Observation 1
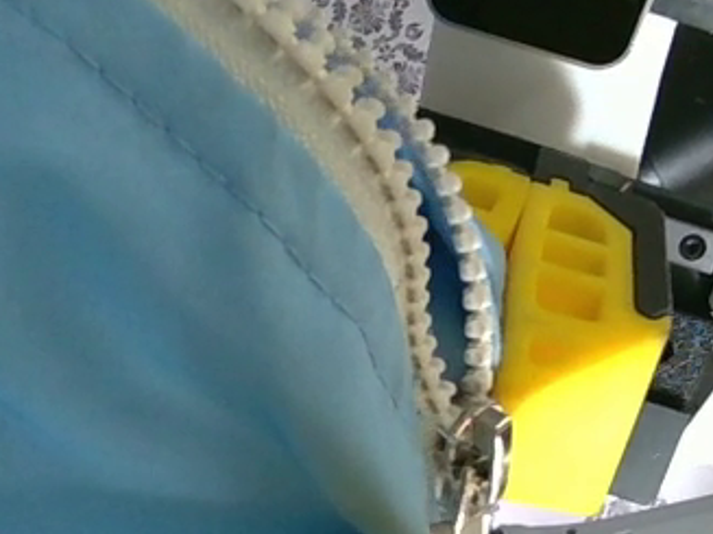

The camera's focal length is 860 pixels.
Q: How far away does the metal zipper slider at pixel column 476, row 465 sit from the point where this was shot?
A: I'd say 10.5cm.
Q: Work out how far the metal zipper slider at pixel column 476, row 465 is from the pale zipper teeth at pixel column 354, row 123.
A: About 4.5cm apart.
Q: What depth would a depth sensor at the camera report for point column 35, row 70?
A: 8.5cm or so.
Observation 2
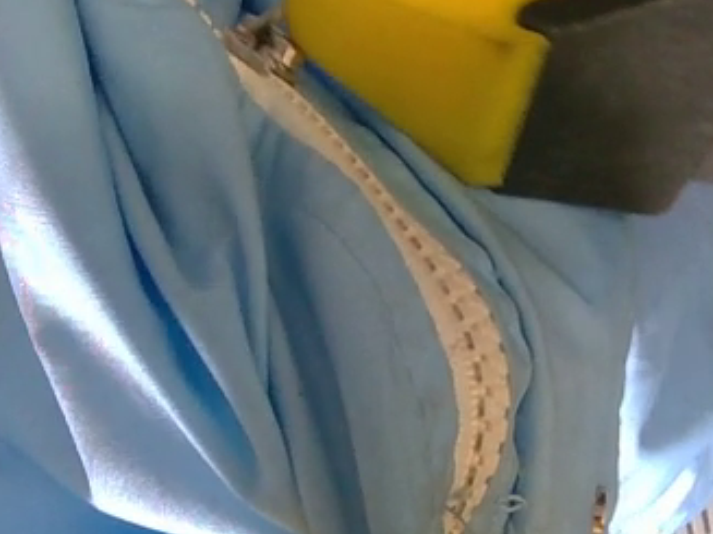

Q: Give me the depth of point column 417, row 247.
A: Close to 11.4cm.
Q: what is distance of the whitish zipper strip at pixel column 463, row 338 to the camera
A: 11.0cm from the camera.
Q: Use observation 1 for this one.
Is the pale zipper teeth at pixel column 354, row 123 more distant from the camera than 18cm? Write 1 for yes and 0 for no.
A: 0
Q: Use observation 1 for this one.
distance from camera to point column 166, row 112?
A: That's 8.4cm.
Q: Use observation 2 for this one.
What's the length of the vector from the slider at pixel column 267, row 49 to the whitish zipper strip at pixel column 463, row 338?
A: roughly 5.3cm
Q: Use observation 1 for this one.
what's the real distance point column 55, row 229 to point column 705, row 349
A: Around 14.4cm, point to point.
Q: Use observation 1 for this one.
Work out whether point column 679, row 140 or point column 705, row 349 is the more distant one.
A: Point column 679, row 140 sits farther back.
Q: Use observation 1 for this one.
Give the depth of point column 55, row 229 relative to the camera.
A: Roughly 9.0cm.
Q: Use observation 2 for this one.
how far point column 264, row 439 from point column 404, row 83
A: I'd say 5.0cm.
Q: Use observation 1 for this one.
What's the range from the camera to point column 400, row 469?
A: That's 8.5cm.
